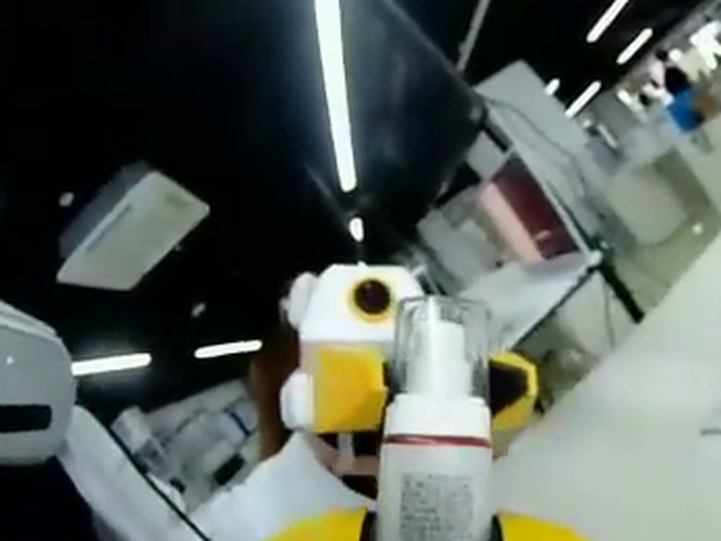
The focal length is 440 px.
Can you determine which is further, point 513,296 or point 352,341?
point 513,296

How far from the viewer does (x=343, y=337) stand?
228mm

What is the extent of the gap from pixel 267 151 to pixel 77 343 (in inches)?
92.77

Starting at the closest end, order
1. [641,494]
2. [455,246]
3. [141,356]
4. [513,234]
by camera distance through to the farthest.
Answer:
[641,494], [513,234], [141,356], [455,246]

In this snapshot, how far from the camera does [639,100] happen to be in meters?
3.971

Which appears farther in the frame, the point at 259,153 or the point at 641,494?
the point at 259,153

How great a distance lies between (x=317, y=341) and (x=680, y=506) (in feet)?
1.048

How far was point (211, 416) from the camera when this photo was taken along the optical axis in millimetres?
4567

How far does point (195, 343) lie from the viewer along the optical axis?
481.0 centimetres

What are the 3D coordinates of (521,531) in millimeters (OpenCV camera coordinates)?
(36, 61, 83)

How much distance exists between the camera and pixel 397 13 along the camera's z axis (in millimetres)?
605

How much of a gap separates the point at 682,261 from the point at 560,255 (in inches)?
97.27

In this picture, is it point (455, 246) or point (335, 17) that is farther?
point (455, 246)

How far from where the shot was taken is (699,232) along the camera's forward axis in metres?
2.617

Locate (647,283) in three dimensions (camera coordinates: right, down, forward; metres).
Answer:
(2.041, 0.061, 2.650)

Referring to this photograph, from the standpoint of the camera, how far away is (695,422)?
320mm

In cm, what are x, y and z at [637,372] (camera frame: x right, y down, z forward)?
(37.9, 13.8, 50.4)

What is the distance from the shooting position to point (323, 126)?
3.364m

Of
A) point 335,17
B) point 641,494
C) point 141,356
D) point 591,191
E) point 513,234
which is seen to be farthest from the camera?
point 141,356

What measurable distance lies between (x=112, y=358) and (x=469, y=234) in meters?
4.013

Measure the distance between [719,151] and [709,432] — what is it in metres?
2.661

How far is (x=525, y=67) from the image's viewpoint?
4.383 m

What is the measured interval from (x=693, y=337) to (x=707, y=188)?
2632mm
